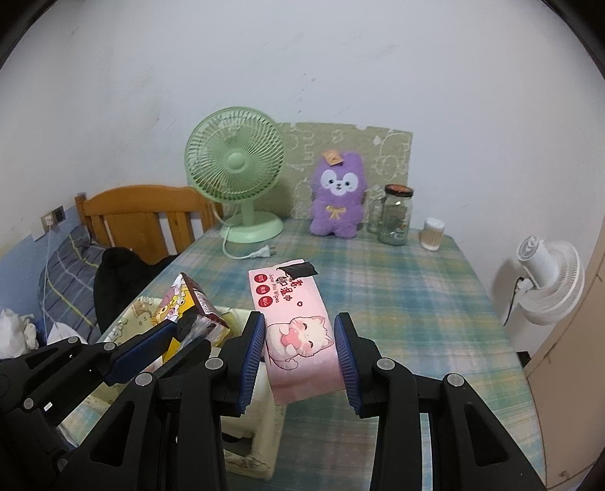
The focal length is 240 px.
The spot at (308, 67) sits 0.496 m from the camera.
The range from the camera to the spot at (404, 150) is 0.560 m.
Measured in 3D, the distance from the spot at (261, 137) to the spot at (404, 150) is 0.376 m.
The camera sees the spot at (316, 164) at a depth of 0.627 m.
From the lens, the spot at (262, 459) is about 0.110 m away.
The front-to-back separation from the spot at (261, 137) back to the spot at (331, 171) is 0.125 m.
